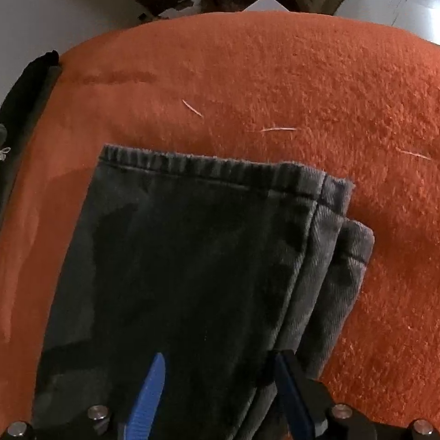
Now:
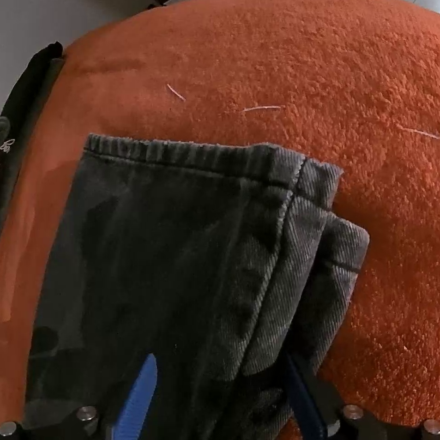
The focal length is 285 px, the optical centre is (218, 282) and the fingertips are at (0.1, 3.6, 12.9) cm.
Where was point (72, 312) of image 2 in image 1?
[85, 314]
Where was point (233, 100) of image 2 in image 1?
[252, 120]
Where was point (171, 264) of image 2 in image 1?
[195, 263]
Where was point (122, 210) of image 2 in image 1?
[142, 215]
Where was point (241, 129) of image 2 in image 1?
[260, 145]
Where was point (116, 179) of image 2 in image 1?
[134, 187]
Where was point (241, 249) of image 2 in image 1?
[272, 248]
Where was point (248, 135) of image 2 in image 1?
[267, 151]
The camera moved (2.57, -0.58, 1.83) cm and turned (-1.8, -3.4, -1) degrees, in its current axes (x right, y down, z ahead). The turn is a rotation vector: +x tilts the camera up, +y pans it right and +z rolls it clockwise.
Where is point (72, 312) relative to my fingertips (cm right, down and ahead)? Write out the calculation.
In image 1: (85, 314)
Lens distortion: too large to triangulate
Estimated depth ≈ 21.8 cm
Right of the camera ≈ -12.4 cm
Down from the camera ≈ 2.5 cm
Offset = (right, down, depth) - fingertips = (-12.4, 2.5, 21.8) - (0.1, 3.6, 12.9) = (-12.5, -1.1, 8.9) cm
Between the fingers? no
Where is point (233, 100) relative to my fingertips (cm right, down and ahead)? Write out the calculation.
In image 1: (252, 120)
Lens distortion: too large to triangulate
Estimated depth ≈ 14.4 cm
Right of the camera ≈ 0.9 cm
Down from the camera ≈ -10.8 cm
Offset = (right, down, depth) - fingertips = (0.9, -10.8, 14.4) - (0.1, 3.6, 12.9) = (0.8, -14.4, 1.5) cm
Between the fingers? no
